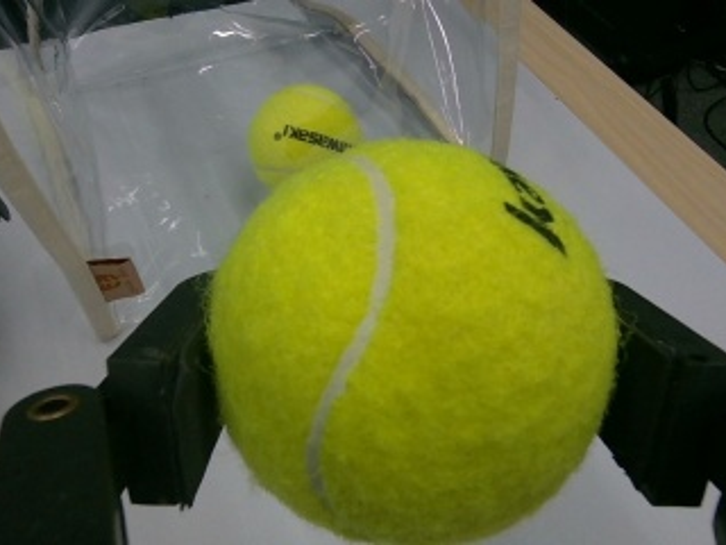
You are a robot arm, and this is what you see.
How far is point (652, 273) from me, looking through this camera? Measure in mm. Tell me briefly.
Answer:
The depth of point (652, 273) is 299 mm.
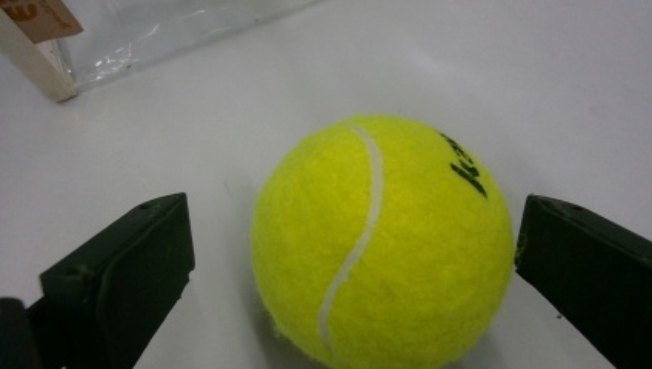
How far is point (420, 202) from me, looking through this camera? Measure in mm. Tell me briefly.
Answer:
The depth of point (420, 202) is 60 mm.
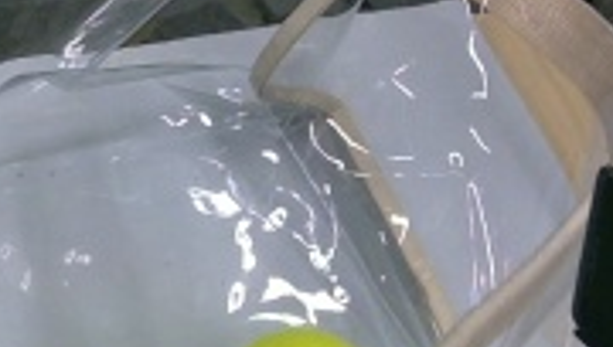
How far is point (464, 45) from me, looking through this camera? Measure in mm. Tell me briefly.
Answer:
The depth of point (464, 45) is 459 mm.
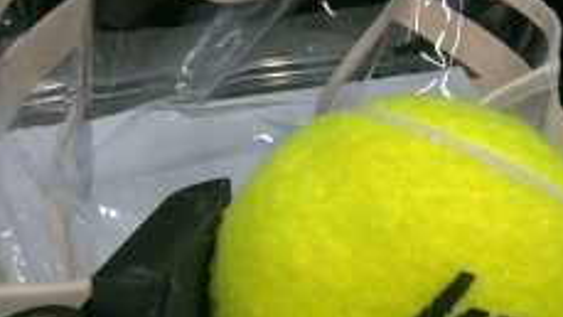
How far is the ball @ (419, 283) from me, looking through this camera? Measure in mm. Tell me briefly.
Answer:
The depth of the ball @ (419, 283) is 63 mm.
